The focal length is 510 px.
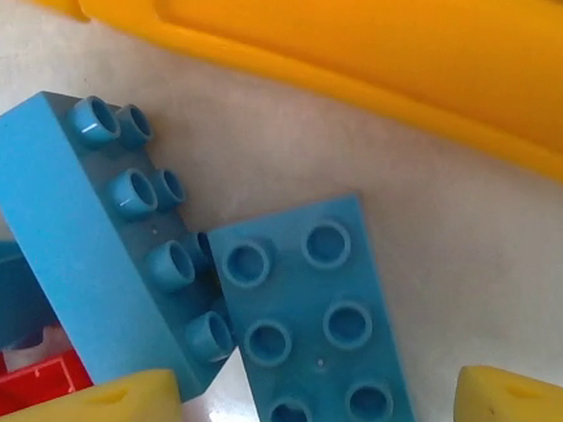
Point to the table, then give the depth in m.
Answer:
[508, 266], 0.113 m

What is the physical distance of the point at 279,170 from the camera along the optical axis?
0.12m

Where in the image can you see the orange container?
[417, 34]

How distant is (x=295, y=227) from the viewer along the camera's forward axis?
0.332 ft

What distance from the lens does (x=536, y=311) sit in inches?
4.43

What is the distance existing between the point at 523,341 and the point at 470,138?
0.190 ft

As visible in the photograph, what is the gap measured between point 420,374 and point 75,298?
0.08 m

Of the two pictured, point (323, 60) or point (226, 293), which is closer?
point (323, 60)

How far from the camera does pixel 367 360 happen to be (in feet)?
0.34

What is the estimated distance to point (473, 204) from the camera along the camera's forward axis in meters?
0.11

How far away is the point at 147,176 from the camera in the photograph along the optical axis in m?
0.12

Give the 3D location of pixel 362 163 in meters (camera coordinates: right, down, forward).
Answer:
(0.019, -0.011, 0.116)

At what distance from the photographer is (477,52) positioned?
70 mm

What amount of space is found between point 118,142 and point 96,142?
0.040ft

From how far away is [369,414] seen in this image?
101 mm

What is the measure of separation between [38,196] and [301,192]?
55 millimetres

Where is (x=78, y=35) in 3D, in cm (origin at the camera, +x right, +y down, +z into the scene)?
(-4.9, -4.3, 12.5)

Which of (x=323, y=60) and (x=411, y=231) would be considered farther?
(x=411, y=231)

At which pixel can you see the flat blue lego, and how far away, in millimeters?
(320, 363), 103 millimeters

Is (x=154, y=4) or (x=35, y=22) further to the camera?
(x=35, y=22)
